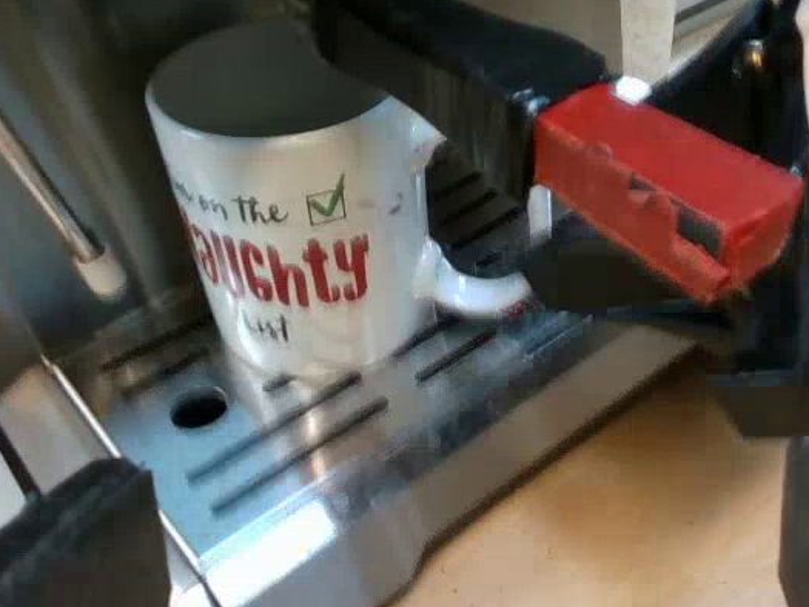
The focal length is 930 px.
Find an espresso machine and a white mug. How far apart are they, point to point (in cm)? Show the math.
Espresso machine: pixel (80, 103), depth ≈ 29.5 cm
White mug: pixel (296, 227), depth ≈ 27.6 cm
Offset across the image ≈ 8.1 cm
Depth offset = 29.5 - 27.6 = 1.9 cm
Total distance = √(offset across the image² + depth offset²) = √(8.1² + 1.9²) = 8.3 cm
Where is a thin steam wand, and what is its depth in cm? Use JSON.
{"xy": [42, 196], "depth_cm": 29.5}
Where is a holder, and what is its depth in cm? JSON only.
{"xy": [435, 50], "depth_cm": 18.7}
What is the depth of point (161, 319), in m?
0.346
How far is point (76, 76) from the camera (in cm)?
29.0
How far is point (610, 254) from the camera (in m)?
0.243
